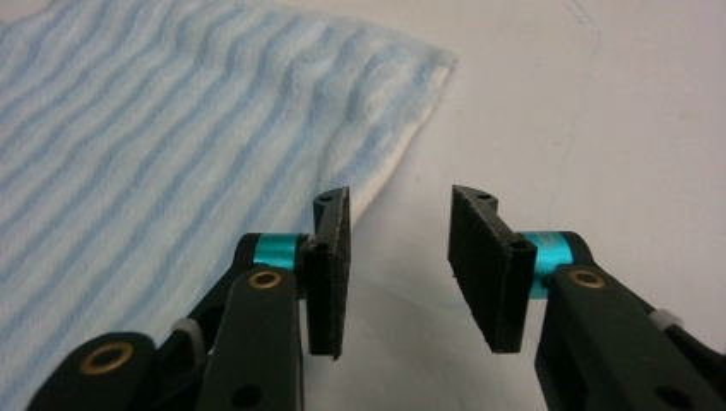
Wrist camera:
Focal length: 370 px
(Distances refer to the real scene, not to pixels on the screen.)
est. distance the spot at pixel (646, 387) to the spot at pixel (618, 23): 7.6 inches
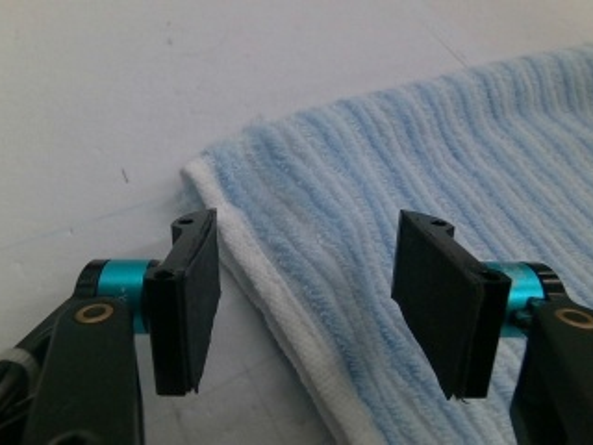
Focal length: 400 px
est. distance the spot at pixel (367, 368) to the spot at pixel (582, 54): 7.7 inches
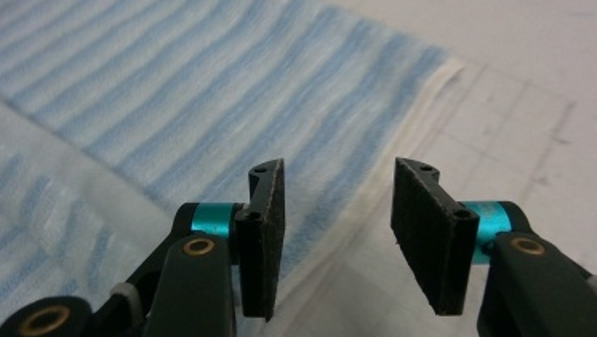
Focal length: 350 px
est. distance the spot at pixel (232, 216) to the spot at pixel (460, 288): 2.0 inches
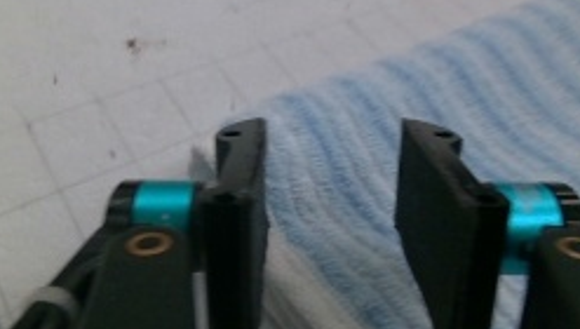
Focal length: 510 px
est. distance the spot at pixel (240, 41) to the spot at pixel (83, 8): 2.1 inches
